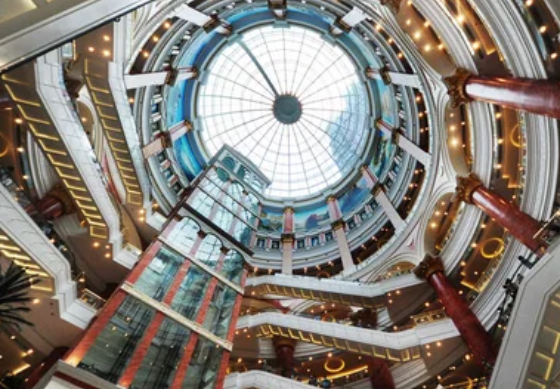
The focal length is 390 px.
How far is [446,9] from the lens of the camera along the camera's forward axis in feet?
59.0

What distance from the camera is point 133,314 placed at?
721 inches

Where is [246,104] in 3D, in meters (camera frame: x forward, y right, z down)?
(46.50, -3.87, -10.45)

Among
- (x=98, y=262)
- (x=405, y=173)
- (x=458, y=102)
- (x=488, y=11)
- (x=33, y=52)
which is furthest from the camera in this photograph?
(x=405, y=173)

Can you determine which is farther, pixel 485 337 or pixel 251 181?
pixel 251 181

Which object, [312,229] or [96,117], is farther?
[312,229]

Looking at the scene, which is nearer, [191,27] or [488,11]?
[488,11]

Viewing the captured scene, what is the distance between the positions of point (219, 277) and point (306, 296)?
6.08 metres

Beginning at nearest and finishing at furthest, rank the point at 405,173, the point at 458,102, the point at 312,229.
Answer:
the point at 458,102, the point at 405,173, the point at 312,229

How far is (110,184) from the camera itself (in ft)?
74.3

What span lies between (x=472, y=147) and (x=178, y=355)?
18.5 metres

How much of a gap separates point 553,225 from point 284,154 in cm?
3845

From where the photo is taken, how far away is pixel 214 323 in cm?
2155

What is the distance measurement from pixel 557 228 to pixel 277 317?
16.4 meters

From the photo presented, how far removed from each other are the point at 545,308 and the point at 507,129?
13210mm

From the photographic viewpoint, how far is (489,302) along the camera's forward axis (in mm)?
19151

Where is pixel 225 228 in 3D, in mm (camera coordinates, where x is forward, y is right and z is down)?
(32199, -4380, 2799)

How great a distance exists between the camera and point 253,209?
39.3 metres

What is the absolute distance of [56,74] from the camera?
587 inches

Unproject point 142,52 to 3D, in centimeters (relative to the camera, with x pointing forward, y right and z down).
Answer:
(3142, -1060, -1097)

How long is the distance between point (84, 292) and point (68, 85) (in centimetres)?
935

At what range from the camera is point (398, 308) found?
1068 inches

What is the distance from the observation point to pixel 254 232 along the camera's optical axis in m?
36.7
